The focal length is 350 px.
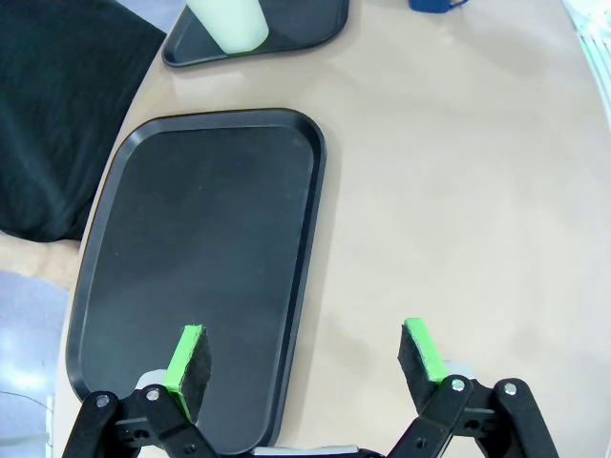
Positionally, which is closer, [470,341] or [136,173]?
[470,341]

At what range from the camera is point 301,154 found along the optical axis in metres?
0.32

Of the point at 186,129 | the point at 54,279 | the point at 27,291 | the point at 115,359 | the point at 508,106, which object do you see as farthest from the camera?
the point at 27,291

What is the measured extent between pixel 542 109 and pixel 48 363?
6.921 ft

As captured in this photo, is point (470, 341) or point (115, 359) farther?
point (115, 359)

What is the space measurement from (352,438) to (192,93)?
41.4 centimetres

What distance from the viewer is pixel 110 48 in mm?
385

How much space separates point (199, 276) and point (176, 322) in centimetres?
5.0

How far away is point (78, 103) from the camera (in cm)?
36.9

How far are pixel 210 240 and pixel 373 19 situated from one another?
1.064 ft

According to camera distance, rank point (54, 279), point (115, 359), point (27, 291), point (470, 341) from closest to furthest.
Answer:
point (470, 341) → point (115, 359) → point (54, 279) → point (27, 291)

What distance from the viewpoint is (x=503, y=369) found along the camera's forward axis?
22.9 centimetres

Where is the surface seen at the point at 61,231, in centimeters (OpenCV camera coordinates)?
(-35.6, -0.6, 41.9)

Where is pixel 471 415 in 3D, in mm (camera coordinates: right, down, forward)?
(51, 55, 87)

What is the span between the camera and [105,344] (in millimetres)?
319

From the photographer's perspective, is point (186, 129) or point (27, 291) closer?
point (186, 129)

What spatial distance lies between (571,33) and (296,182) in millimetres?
413

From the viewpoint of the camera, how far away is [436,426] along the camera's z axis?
0.07 metres

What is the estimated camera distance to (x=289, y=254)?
0.30 meters

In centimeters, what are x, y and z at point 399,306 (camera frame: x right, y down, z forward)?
(7.6, 5.7, 26.5)

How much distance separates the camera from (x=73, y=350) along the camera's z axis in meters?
0.32

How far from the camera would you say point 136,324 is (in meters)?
0.32

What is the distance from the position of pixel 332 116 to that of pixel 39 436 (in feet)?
6.61
